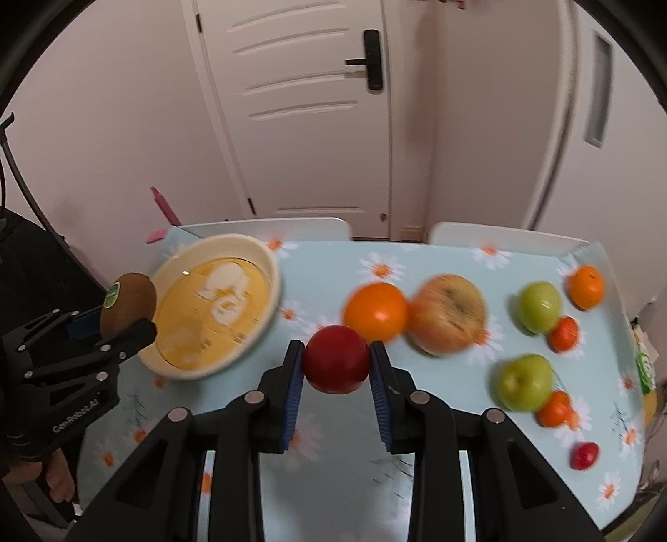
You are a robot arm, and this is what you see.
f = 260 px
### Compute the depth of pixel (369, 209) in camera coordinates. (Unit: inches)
The camera is 50.3 inches from pixel (369, 209).

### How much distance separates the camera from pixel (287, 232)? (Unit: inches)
Close to 12.8 inches.

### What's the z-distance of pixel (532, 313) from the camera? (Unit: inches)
The depth is 7.7 inches.

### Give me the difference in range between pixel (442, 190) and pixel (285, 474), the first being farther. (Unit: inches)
28.0 inches behind.

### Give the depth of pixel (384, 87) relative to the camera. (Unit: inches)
Roughly 30.6 inches.

